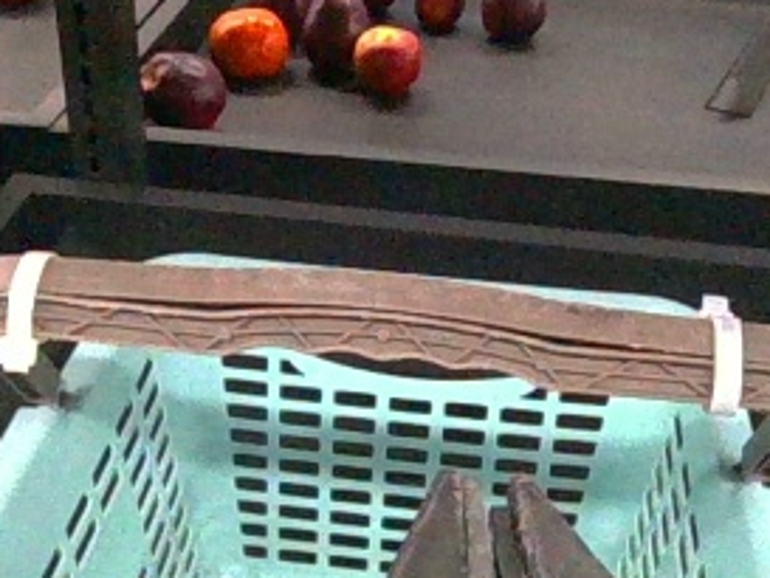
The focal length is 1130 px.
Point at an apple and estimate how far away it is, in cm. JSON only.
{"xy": [390, 57], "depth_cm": 119.8}
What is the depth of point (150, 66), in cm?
107.6
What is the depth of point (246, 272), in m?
0.33
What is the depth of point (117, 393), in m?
0.49
